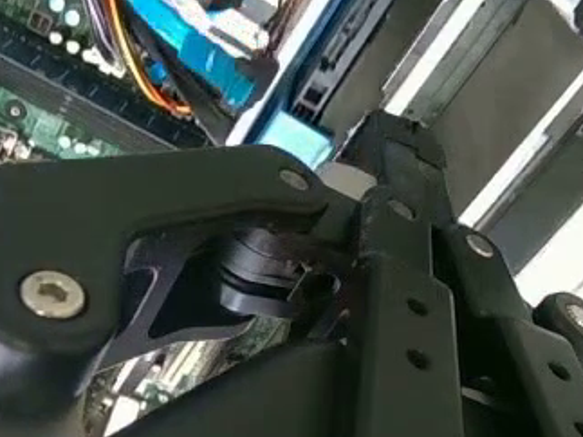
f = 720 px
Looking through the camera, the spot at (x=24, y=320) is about 6.9 centimeters away.
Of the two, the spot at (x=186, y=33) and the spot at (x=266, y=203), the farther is the spot at (x=186, y=33).
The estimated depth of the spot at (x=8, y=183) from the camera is 8.4 centimeters.
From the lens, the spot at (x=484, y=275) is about 11.7 centimeters away.
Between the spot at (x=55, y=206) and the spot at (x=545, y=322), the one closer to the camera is the spot at (x=55, y=206).
